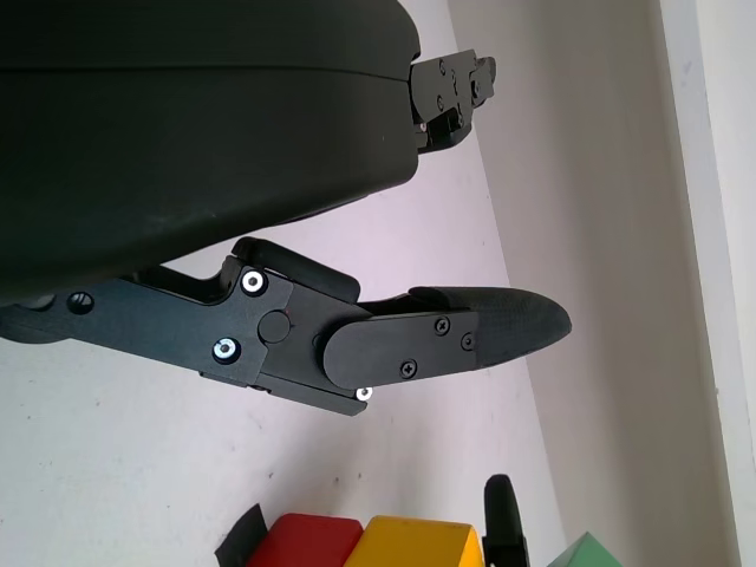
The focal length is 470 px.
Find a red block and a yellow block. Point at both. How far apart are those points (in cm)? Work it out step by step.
Red block: pixel (300, 540), depth ≈ 20.0 cm
Yellow block: pixel (392, 542), depth ≈ 18.4 cm
Offset in the image plane ≈ 4.0 cm
Depth offset = 20.0 − 18.4 = 1.6 cm
Total distance = √(offset in the image plane² + depth offset²) = √(4.0² + 1.6²) = 4.3 cm
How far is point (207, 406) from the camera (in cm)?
19.2
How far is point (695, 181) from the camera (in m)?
0.441
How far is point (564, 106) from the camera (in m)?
0.483
